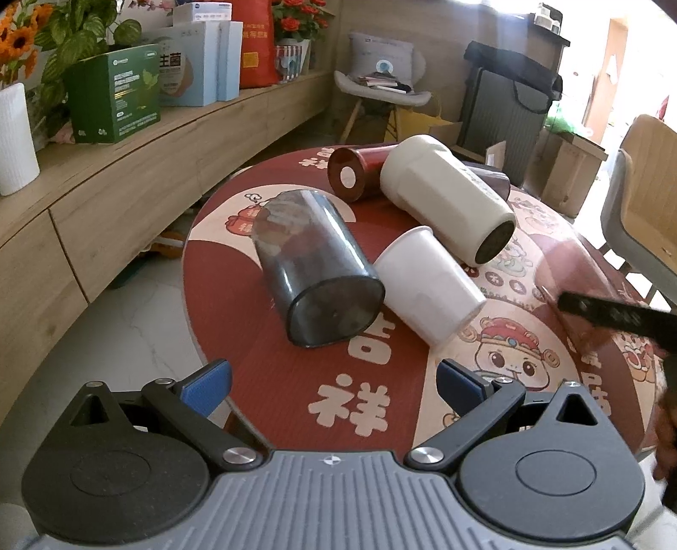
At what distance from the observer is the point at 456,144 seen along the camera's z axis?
156.1 cm

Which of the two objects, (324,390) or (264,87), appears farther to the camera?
(264,87)

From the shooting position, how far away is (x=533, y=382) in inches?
7.79

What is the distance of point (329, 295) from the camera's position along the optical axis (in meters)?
0.17

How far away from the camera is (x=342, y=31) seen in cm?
149.7

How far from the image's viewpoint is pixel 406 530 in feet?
0.12

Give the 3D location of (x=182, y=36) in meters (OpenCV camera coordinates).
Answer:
(-0.386, -0.604, 0.555)

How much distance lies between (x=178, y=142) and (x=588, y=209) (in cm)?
250.5

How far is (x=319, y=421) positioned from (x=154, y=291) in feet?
2.65

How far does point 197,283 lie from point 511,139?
5.774ft

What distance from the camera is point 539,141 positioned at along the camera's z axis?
1523 millimetres

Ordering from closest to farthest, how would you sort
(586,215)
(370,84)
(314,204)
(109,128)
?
(314,204)
(109,128)
(370,84)
(586,215)

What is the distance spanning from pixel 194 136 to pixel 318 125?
1.21 metres

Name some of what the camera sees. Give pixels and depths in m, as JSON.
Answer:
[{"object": "big cream tumbler", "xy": [448, 206], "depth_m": 0.273}, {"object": "green box", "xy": [113, 93], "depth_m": 0.408}, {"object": "white cup", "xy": [427, 287], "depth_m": 0.191}, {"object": "wooden shelf", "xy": [124, 177], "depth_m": 0.486}, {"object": "red bottle", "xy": [355, 172], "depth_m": 0.330}, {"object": "dark gray cup", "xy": [317, 275], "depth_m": 0.167}]

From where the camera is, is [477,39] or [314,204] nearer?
[314,204]

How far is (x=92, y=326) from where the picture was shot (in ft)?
2.17

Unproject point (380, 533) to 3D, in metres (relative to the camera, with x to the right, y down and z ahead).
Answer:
(0.007, 0.041, 0.038)

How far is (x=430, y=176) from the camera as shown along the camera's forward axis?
0.29m
